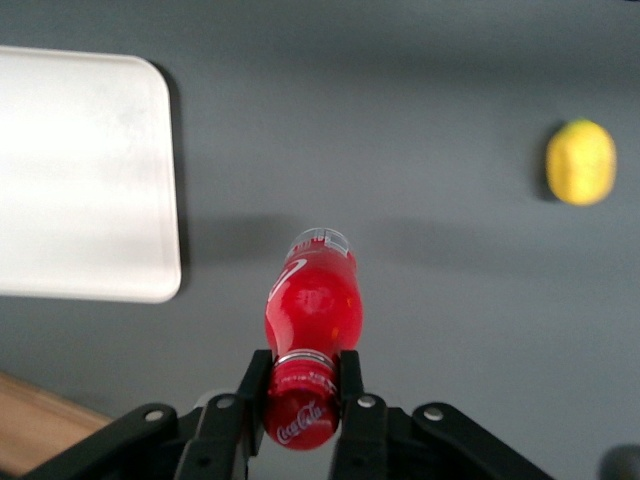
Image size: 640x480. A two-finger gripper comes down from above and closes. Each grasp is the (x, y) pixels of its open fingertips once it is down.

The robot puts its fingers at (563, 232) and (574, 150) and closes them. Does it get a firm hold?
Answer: No

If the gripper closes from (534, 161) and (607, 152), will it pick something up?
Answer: Yes

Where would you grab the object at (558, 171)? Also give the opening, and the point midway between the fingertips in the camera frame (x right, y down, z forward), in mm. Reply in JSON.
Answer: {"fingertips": [[566, 203], [583, 116]], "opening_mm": 90, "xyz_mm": [260, -82, 397]}

